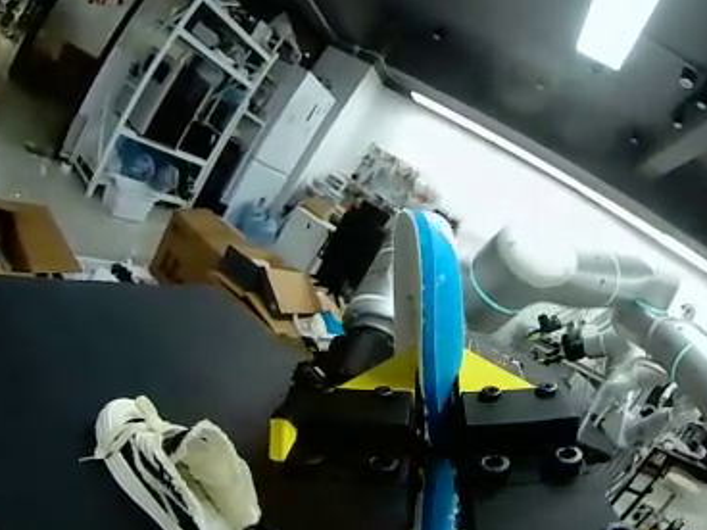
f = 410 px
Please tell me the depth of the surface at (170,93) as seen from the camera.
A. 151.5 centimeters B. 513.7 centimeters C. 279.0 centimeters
C.
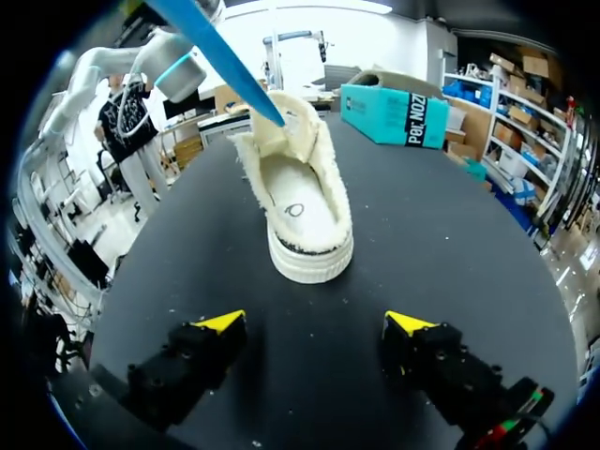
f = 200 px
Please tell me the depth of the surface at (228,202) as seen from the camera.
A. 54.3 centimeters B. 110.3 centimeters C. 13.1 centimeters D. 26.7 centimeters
D.
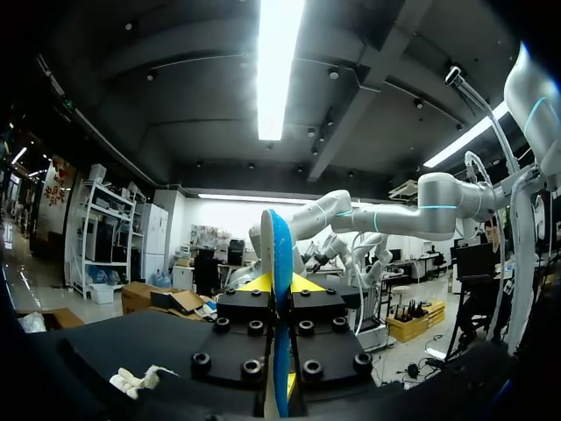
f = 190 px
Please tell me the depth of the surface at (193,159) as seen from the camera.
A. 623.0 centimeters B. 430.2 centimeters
B.
